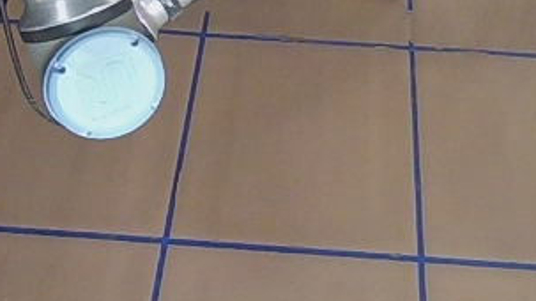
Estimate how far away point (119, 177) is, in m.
1.083
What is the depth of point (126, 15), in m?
0.654
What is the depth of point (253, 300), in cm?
97.3
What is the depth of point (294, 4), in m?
1.295
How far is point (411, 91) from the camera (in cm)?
117.9
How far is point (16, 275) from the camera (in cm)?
99.4
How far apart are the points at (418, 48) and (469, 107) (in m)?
0.149
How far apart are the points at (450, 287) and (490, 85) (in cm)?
38.3
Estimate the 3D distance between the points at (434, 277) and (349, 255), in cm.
13.1
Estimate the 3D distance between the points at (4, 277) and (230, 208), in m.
0.355
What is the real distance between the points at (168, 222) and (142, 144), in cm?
15.2
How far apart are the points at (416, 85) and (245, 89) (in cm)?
31.2
